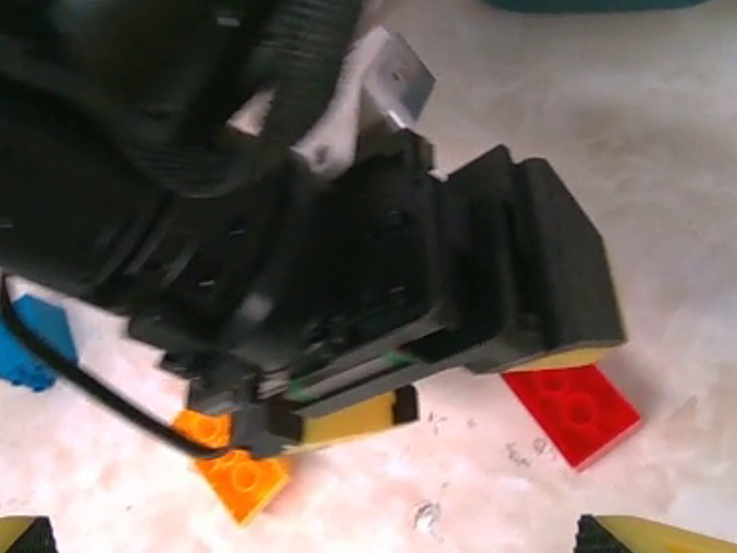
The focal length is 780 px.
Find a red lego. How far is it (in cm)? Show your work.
Position in the image: (573, 411)
Edge pixels: (539, 426), (603, 376)
Apparent size = √((603 − 539)² + (426 − 376)²) = 81 px
Actual size ≈ 3.1 cm
Depth = focal length × actual size ÷ apparent size = 780 × 3.1 ÷ 81 = 29.9 cm
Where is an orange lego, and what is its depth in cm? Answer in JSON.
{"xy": [244, 474], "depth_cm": 34.7}
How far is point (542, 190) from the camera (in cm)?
21.2
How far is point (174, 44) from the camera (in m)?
0.123
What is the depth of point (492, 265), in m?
0.190
